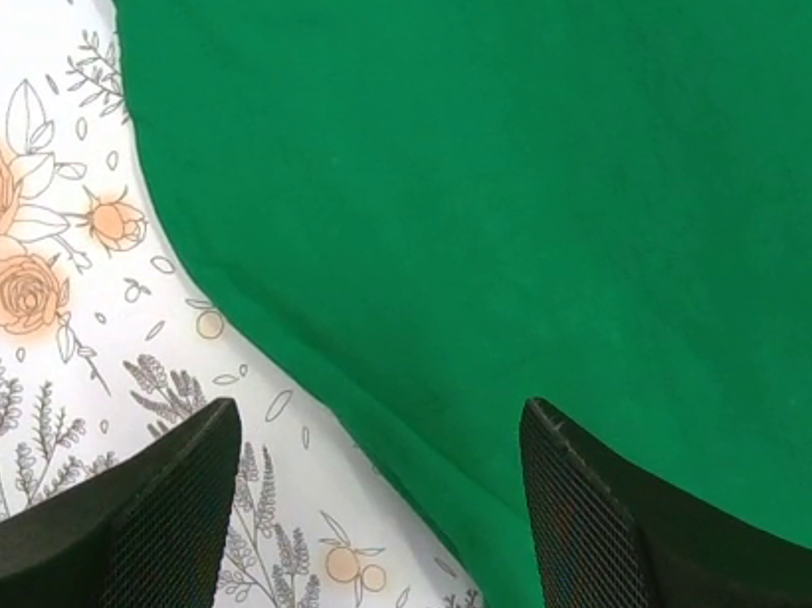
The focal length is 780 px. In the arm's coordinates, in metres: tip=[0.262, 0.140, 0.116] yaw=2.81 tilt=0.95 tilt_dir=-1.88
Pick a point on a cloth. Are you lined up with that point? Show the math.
Cloth: pixel (628, 129)
Where the gripper would land if lowered straight down: (391, 402)
Gap right in the picture ≈ 0.077 m
Gap up in the picture ≈ 0.088 m
Picture right, in the arm's axes = (cos(yaw), sin(yaw)) = (cos(2.81), sin(2.81)) = (-0.946, 0.326)
Picture up, in the arm's axes = (-sin(yaw), cos(yaw)) = (-0.326, -0.946)
Move = gap right × picture right + gap up × picture up = 0.077 × (-0.946, 0.326) + 0.088 × (-0.326, -0.946) = (-0.102, -0.058) m
New position = tip + move = (0.262, 0.140) + (-0.102, -0.058) = (0.160, 0.082) m
Length of the move = √((-0.102)² + (-0.058)²) = 0.117 m
Lined up (within 0.02 m)? 0.117 ≥ 0.02, so no
